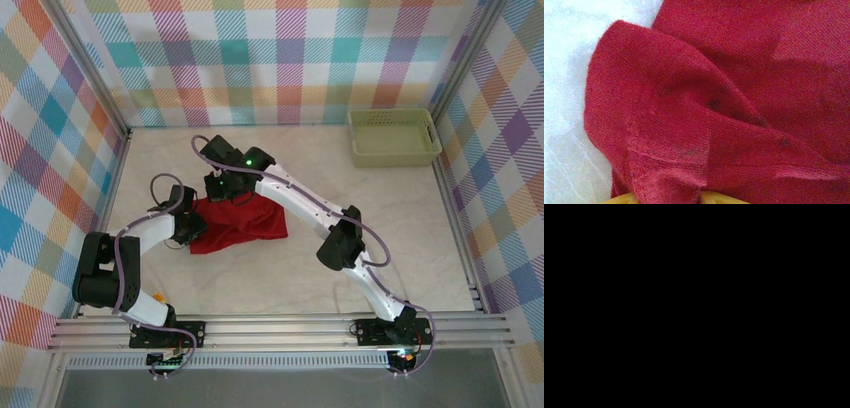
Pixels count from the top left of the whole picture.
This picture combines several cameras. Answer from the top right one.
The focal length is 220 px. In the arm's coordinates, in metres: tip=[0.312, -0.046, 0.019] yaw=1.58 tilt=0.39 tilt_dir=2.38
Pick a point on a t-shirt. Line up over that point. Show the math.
T-shirt: pixel (679, 153)
Spot straight below the gripper: (671, 202)
Error right in the image ≈ -0.004 m
Error up in the image ≈ 0.028 m
Image right, in the arm's axes = (cos(yaw), sin(yaw)) = (cos(1.58), sin(1.58)) = (-0.009, 1.000)
Image up, in the arm's axes = (-sin(yaw), cos(yaw)) = (-1.000, -0.009)
Move = error right · image right + error up · image up = -0.004 · (-0.009, 1.000) + 0.028 · (-1.000, -0.009) = (-0.028, -0.004) m
Goal = tip + move = (0.312, -0.046) + (-0.028, -0.004) = (0.284, -0.050) m
Length of the move = √((-0.028)² + (-0.004)²) = 0.028 m
Lined up already (within 0.02 m)? 0.028 ≥ 0.02, so no
